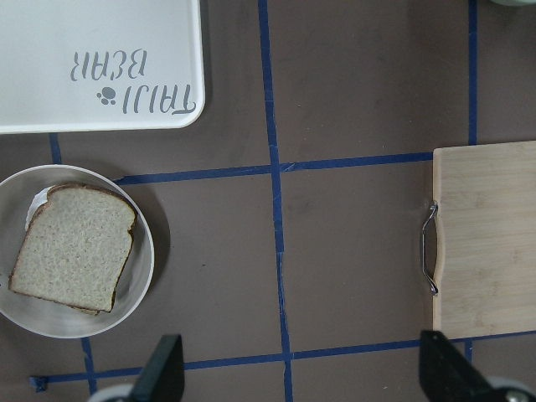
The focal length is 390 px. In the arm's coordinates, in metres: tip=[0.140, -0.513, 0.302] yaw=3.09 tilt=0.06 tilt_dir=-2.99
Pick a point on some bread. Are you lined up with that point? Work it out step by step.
Bread: at (75, 250)
Spot straight below the gripper: (266, 224)
Gap right in the image ≈ -0.205 m
Gap up in the image ≈ -0.016 m
Image right, in the arm's axes = (cos(yaw), sin(yaw)) = (cos(3.09), sin(3.09)) = (-0.999, 0.052)
Image up, in the arm's axes = (-sin(yaw), cos(yaw)) = (-0.052, -0.999)
Move = gap right · image right + gap up · image up = -0.205 · (-0.999, 0.052) + (-0.016) · (-0.052, -0.999) = (0.206, 0.005) m
Goal = tip + move = (0.140, -0.513) + (0.206, 0.005) = (0.346, -0.508) m
Distance to move = √(0.206² + 0.005²) = 0.206 m
Lined up (within 0.02 m)? 0.206 ≥ 0.02, so no
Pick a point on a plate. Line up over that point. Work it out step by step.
Plate: at (48, 318)
Spot straight below the gripper: (266, 224)
Gap right in the image ≈ -0.255 m
Gap up in the image ≈ -0.102 m
Image right, in the arm's axes = (cos(yaw), sin(yaw)) = (cos(3.09), sin(3.09)) = (-0.999, 0.052)
Image up, in the arm's axes = (-sin(yaw), cos(yaw)) = (-0.052, -0.999)
Move = gap right · image right + gap up · image up = -0.255 · (-0.999, 0.052) + (-0.102) · (-0.052, -0.999) = (0.260, 0.089) m
Goal = tip + move = (0.140, -0.513) + (0.260, 0.089) = (0.400, -0.424) m
Distance to move = √(0.260² + 0.089²) = 0.275 m
Lined up before the move (within 0.02 m)? 0.275 ≥ 0.02, so no
